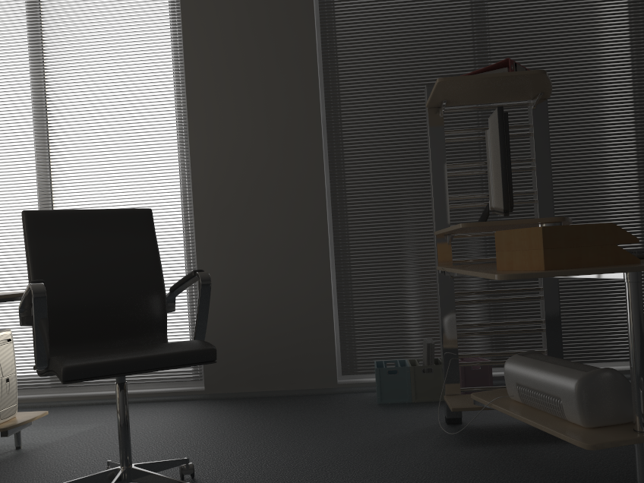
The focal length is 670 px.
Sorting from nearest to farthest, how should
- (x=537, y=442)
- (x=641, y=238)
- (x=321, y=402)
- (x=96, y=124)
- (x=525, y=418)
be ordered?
1. (x=525, y=418)
2. (x=537, y=442)
3. (x=321, y=402)
4. (x=641, y=238)
5. (x=96, y=124)

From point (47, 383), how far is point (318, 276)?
71.9 inches

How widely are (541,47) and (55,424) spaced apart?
3.47m

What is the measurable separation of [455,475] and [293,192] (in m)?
2.08

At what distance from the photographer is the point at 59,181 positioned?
4.15 m

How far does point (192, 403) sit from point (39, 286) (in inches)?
79.6

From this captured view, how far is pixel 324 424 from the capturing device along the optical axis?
127 inches

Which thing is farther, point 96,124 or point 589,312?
point 96,124

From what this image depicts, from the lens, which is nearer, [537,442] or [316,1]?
[537,442]

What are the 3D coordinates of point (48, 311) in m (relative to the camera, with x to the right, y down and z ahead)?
(-0.97, 0.25, 2.37)

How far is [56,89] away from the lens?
430 cm

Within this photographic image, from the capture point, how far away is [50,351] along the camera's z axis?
2.38m

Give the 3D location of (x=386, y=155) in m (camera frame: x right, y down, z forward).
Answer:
(0.39, -0.51, 4.05)

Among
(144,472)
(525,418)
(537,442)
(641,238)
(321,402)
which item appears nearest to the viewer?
(525,418)

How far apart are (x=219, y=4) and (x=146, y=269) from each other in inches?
83.6

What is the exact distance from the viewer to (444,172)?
3114 mm

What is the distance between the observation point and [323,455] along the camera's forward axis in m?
2.72

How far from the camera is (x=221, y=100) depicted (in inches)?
159

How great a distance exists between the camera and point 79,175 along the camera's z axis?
4.15m

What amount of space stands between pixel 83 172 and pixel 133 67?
0.71 meters

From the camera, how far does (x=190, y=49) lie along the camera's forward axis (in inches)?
160

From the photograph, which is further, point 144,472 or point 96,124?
point 96,124

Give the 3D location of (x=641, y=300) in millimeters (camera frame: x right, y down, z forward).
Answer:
(854, 158, 1817)
